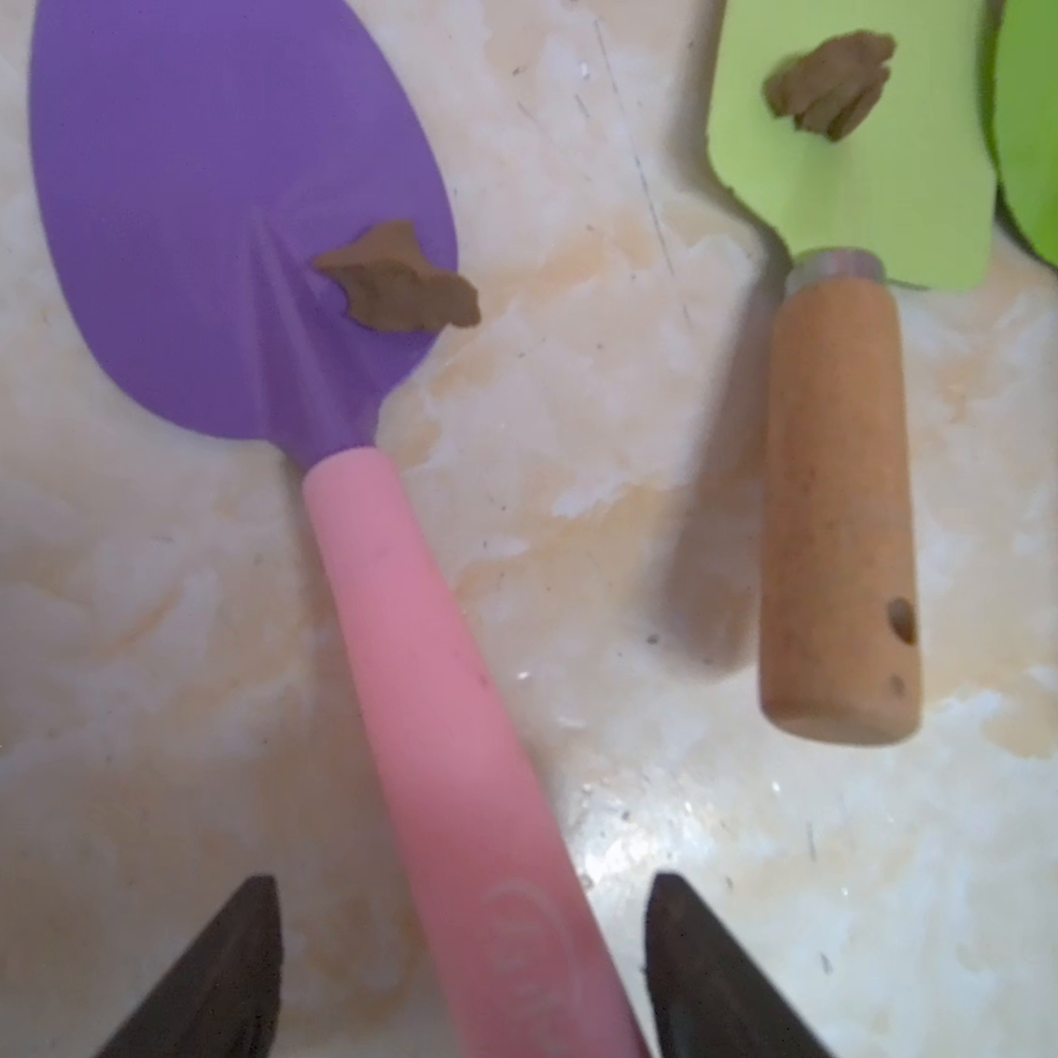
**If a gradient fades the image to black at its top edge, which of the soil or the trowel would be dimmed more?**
the soil

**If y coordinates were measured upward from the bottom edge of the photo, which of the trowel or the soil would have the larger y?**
the soil

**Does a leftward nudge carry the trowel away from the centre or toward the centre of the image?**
away from the centre

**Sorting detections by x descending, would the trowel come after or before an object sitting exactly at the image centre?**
after

